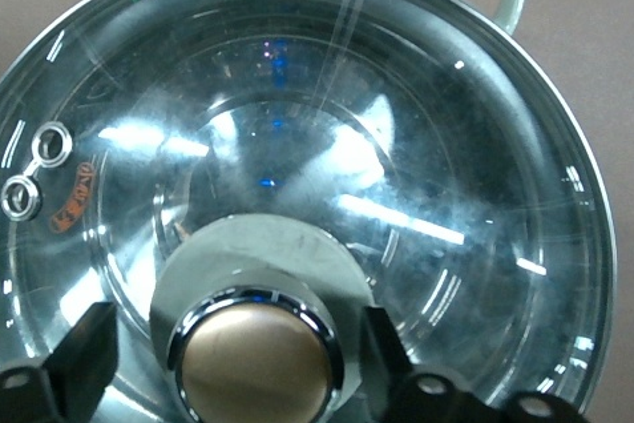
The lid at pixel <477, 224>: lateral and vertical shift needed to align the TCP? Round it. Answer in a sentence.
Slide 9 cm to the right and 3 cm up.
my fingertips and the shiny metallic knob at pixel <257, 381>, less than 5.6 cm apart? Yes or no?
Yes.
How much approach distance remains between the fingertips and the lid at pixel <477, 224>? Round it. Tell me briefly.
Looks like 4 cm.
